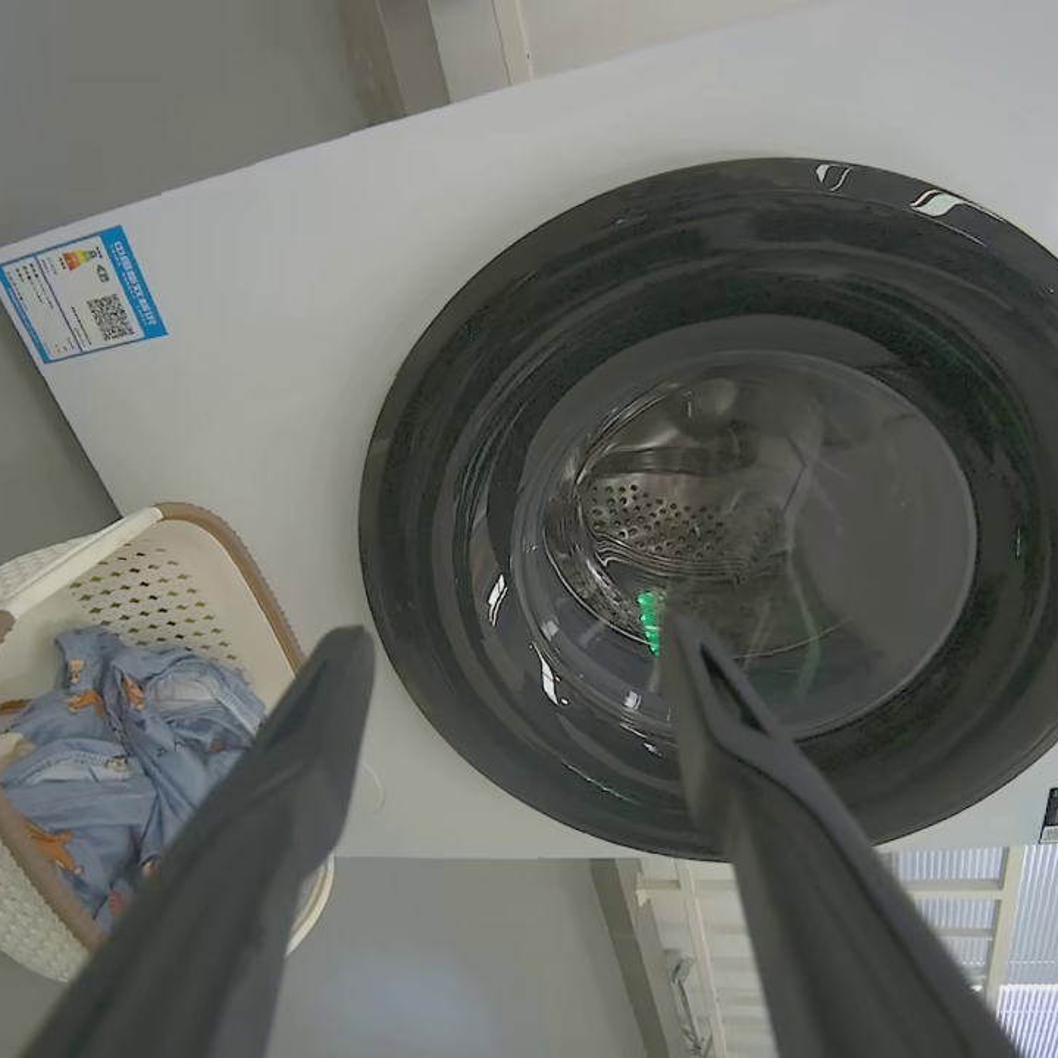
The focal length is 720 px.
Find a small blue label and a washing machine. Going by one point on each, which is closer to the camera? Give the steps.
Small blue label: at (84, 306), depth ≈ 43.7 cm
Washing machine: at (763, 332), depth ≈ 38.5 cm
Compare the depths: 38.5 < 43.7
Answer: washing machine
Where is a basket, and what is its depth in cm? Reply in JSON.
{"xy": [156, 578], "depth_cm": 49.0}
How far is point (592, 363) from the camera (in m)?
0.394
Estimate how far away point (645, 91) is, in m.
0.336
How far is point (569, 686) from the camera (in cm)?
53.3
